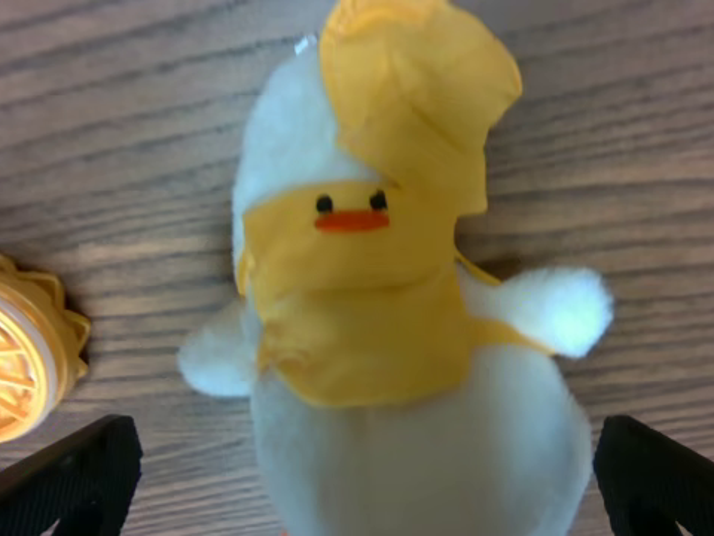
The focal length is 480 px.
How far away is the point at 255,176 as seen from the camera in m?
0.100

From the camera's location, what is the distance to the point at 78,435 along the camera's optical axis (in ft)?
0.271

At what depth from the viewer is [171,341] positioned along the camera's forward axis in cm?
15.2

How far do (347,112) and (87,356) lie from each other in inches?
4.70

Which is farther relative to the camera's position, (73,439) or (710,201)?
(710,201)

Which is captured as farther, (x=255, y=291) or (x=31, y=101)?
(x=31, y=101)

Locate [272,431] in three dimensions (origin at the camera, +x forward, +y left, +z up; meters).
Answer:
(0.095, 0.017, -0.032)

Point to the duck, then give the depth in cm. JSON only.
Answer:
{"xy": [394, 300], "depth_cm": 8.5}

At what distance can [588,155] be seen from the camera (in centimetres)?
13.1

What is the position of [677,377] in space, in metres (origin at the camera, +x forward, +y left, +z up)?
(0.154, -0.104, -0.035)

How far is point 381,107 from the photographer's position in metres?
0.091

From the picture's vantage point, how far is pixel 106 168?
0.134 m

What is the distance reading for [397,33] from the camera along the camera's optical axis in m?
0.093

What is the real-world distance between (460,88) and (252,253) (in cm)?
5.1

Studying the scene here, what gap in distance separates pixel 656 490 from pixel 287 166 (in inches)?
3.33

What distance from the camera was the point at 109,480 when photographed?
0.285ft

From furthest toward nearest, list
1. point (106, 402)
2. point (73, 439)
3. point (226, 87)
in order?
point (106, 402) → point (226, 87) → point (73, 439)

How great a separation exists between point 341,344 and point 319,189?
2.9 centimetres
